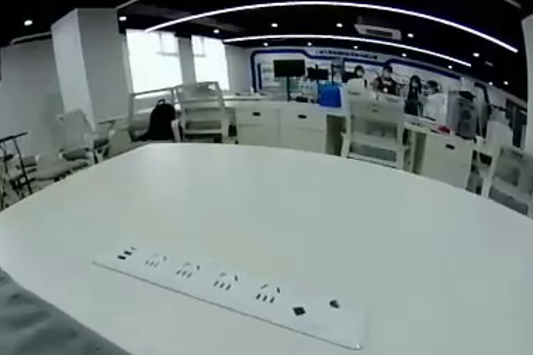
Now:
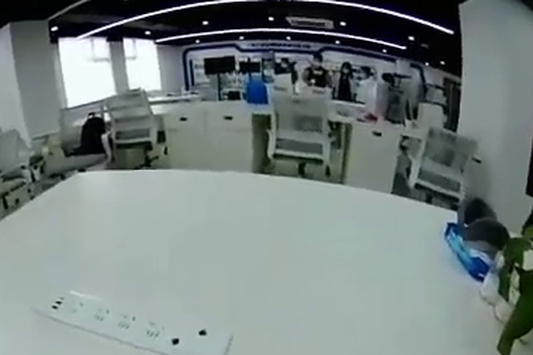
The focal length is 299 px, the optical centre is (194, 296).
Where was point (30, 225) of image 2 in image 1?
[95, 182]
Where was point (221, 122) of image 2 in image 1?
[295, 121]
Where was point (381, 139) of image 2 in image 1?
[454, 153]
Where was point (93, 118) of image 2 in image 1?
[163, 104]
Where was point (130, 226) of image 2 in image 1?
[217, 186]
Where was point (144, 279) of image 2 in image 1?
[242, 237]
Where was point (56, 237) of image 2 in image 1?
[127, 192]
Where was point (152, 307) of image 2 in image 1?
[258, 268]
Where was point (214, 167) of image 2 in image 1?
hidden
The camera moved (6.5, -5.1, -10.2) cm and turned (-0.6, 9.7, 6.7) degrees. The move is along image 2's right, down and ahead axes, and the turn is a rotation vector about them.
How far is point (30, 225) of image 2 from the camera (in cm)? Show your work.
In image 1: (95, 182)
Lens distortion: too large to triangulate
Depth ≈ 67.3 cm
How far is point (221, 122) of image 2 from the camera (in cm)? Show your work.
In image 1: (295, 121)
Lens distortion: too large to triangulate
Depth ≈ 213.2 cm
